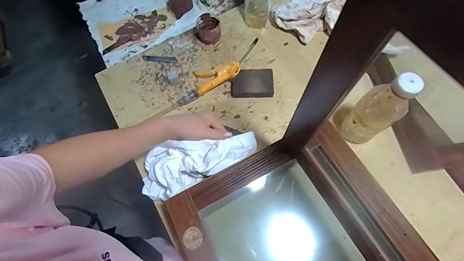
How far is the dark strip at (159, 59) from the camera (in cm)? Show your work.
Edges: (142, 58), (177, 60)
Actual span: about 9.4 cm
Span in pixels = sqrt((177 - 142)^2 + (60 - 58)^2) = 35 px
Focal length: about 250 px
Depth = focal length * actual span / span in pixels = 250 * 9.4 / 35 = 67.1 cm
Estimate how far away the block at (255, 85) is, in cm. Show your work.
Edges: (231, 84), (273, 83)
Actual span: about 10.5 cm
Span in pixels = sqrt((273 - 231)^2 + (84 - 83)^2) = 42 px
Depth = focal length * actual span / span in pixels = 250 * 10.5 / 42 = 62.5 cm
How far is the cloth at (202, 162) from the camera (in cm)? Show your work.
Edges: (141, 191), (253, 132)
Actual span: about 25.6 cm
Span in pixels = sqrt((253 - 141)^2 + (191 - 132)^2) = 127 px
Depth = focal length * actual span / span in pixels = 250 * 25.6 / 127 = 50.4 cm
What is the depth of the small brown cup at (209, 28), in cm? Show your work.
Edges: (207, 13), (207, 44)
Actual span: about 8.7 cm
Span in pixels = 44 - 13 = 31 px
Depth = focal length * actual span / span in pixels = 250 * 8.7 / 31 = 70.2 cm
